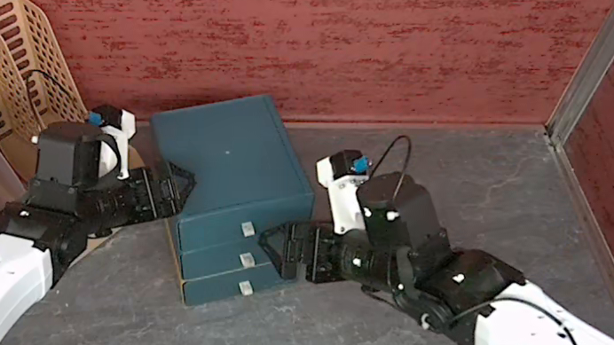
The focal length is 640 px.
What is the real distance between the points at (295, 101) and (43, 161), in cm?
68.3
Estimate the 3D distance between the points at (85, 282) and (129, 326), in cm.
10.6
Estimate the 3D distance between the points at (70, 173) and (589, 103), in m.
1.000
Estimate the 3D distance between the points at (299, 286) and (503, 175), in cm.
45.7
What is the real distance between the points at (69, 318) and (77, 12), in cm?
50.4
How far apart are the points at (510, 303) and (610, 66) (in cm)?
79.5
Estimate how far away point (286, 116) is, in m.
1.272
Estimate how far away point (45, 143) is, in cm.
64.3
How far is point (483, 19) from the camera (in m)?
1.089
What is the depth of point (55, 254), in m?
0.607
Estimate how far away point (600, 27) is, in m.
1.094
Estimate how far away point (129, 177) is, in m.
0.756
